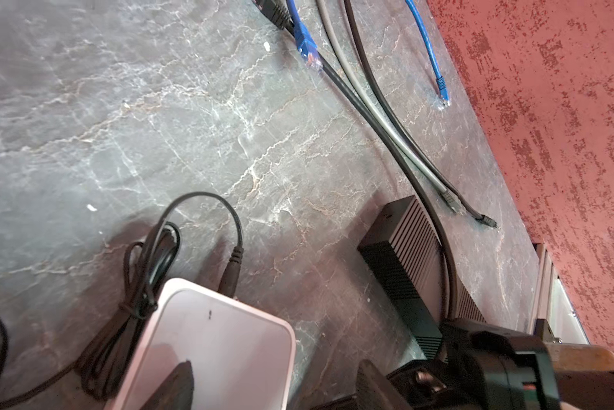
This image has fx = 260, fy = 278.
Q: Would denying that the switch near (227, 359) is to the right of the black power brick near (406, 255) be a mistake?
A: no
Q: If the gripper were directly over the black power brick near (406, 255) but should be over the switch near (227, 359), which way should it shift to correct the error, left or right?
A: left
